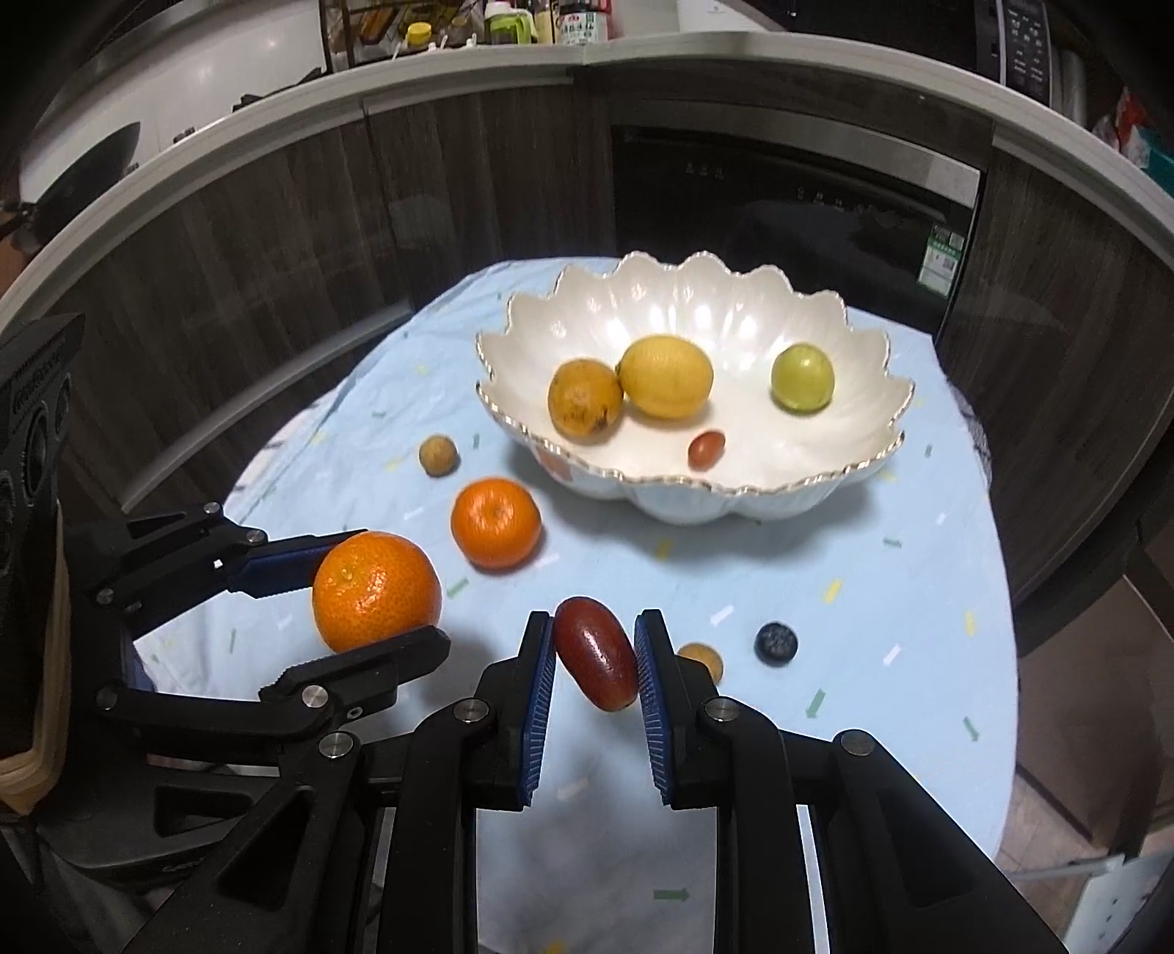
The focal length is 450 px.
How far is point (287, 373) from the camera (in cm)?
53.8
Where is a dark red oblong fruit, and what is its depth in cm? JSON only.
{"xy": [593, 647], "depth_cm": 11.1}
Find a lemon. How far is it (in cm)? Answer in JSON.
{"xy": [666, 376], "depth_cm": 26.5}
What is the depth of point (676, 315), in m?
0.359
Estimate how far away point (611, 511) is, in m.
0.262
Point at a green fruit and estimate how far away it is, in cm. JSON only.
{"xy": [800, 376], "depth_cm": 27.8}
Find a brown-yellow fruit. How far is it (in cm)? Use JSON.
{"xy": [585, 398], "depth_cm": 26.9}
